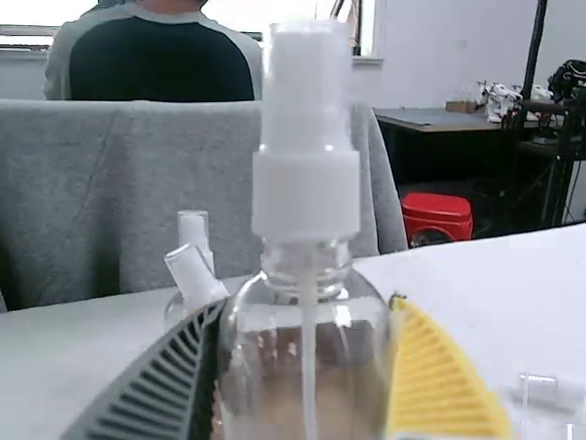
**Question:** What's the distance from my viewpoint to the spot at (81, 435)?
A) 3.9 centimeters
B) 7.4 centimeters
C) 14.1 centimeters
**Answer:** B

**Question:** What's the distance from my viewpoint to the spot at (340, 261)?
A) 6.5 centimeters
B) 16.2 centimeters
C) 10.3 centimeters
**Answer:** C

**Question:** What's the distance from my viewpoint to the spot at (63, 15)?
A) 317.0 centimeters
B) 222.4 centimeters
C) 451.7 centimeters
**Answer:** B

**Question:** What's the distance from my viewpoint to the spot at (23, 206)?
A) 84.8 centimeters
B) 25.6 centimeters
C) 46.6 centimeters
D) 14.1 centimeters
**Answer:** C

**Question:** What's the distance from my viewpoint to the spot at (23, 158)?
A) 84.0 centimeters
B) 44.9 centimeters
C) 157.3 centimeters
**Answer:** B

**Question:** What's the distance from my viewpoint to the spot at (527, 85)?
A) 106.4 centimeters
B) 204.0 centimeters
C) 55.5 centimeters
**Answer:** B

